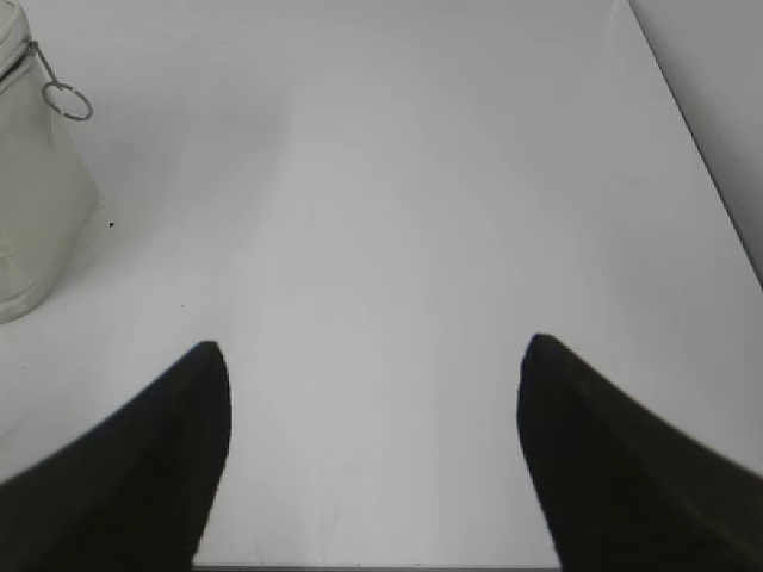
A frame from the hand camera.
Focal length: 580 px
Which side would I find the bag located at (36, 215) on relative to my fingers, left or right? left
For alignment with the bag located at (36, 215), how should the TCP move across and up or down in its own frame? left 0.19 m and down 0.04 m
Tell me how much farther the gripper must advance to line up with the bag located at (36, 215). approx. 0.22 m
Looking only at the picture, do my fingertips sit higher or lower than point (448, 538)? higher
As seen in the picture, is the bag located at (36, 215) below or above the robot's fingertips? above
